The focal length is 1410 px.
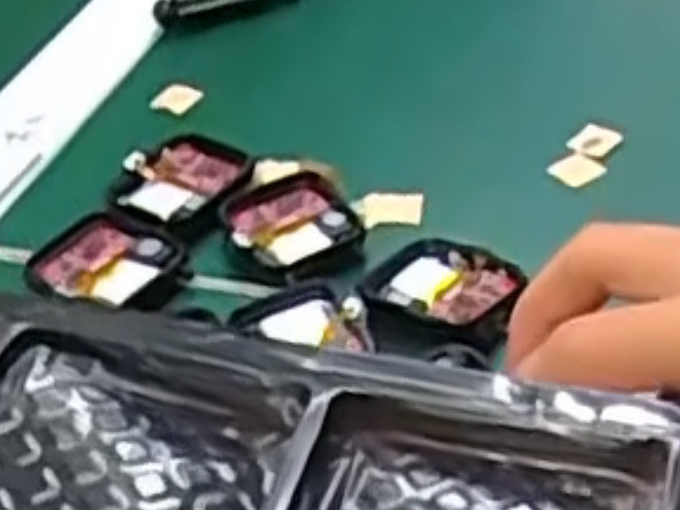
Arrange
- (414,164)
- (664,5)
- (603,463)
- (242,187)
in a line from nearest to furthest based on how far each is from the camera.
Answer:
1. (603,463)
2. (242,187)
3. (664,5)
4. (414,164)

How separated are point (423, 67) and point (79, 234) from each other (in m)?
0.21

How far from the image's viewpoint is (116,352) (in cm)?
23.6

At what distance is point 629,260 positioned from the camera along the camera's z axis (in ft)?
1.16

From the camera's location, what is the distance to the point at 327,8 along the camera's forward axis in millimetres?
586

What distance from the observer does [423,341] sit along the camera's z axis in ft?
1.30

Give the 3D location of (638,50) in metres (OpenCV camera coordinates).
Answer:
(0.127, -0.087, 0.588)

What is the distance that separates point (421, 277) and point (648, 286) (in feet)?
0.30

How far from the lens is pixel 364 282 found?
16.68 inches

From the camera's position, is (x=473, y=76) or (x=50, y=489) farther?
(x=473, y=76)

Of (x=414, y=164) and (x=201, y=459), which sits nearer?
(x=201, y=459)

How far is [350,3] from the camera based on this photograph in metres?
0.59

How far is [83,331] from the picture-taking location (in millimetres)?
238

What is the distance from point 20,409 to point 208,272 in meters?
0.22

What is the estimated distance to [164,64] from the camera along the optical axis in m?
0.56

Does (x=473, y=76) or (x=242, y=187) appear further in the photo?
(x=473, y=76)

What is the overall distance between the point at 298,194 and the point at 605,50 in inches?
7.66

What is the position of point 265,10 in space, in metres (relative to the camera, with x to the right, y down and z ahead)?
(-0.030, -0.099, 0.579)

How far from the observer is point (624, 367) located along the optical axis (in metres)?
0.33

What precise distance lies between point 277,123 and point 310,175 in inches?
7.03

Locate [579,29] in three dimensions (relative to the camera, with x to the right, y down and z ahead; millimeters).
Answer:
(101, -96, 588)

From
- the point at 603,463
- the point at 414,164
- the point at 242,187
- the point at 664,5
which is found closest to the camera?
the point at 603,463

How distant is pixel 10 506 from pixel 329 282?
21.2 centimetres
